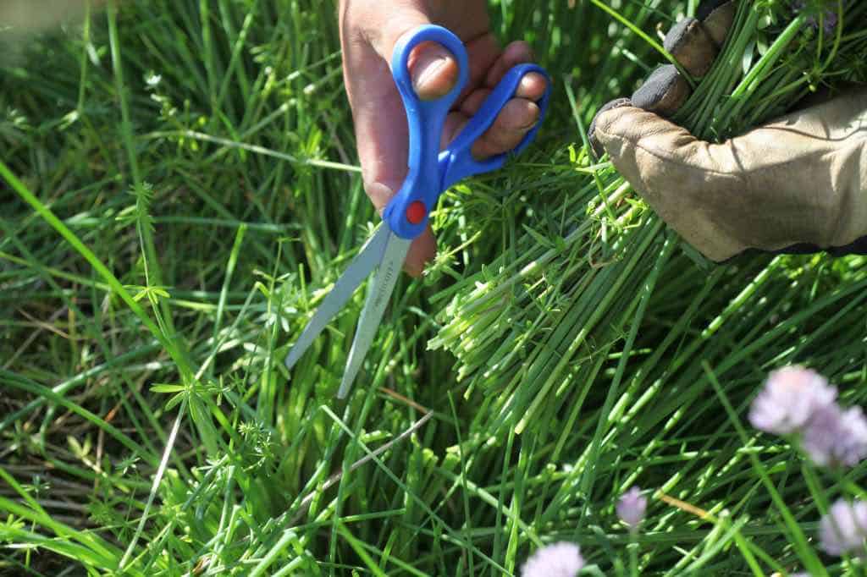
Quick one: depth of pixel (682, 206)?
67.5 cm
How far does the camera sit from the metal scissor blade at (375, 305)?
72.9 cm
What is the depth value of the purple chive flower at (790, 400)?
50.5 cm
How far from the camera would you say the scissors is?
71.8 cm
